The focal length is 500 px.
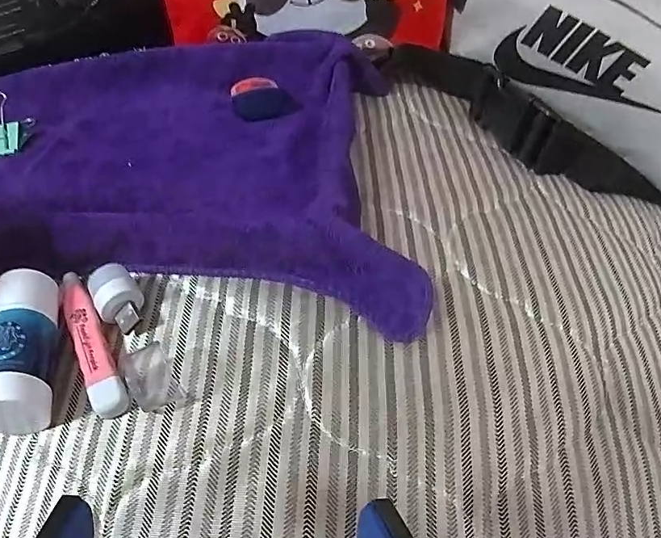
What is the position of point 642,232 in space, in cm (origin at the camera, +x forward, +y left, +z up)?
(29.2, -21.4, 3.7)

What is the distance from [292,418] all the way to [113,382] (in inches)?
3.10

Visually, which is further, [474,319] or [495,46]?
[495,46]

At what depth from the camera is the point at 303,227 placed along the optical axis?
21.8cm

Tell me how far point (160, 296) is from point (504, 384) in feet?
0.562

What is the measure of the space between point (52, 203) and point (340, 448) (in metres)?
0.236

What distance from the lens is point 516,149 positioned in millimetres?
324

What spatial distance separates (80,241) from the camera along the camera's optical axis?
0.751 ft

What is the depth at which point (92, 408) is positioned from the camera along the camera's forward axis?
196 millimetres

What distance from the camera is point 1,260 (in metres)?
0.236

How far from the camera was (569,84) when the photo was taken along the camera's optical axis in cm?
32.1

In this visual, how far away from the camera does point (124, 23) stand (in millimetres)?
378

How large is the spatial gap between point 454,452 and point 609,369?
0.101 m

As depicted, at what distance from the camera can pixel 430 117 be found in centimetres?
35.6

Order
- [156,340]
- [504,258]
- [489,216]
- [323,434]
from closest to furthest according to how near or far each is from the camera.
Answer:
1. [323,434]
2. [156,340]
3. [504,258]
4. [489,216]

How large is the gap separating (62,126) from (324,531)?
35.2cm

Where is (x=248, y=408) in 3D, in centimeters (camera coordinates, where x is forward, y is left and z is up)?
(20.0, 3.4, -5.8)

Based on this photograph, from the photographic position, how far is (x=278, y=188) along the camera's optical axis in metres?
0.284

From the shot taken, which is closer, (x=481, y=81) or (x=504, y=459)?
(x=504, y=459)

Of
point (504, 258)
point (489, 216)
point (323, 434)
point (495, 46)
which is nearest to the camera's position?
point (323, 434)

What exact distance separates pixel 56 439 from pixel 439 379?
17.3 cm

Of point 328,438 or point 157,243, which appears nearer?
point 328,438

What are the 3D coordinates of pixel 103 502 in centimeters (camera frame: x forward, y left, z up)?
(16.7, 9.0, -9.2)
